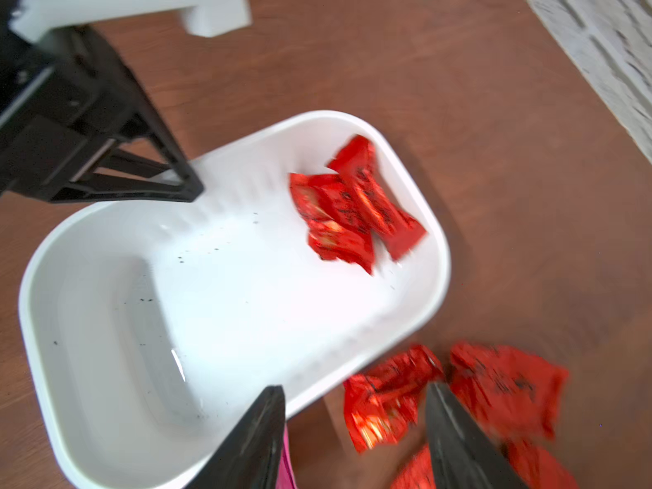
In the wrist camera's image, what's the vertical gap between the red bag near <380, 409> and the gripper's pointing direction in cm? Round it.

Down by 9 centimetres

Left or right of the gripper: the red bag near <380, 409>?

Right

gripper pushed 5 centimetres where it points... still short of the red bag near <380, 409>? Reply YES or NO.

YES

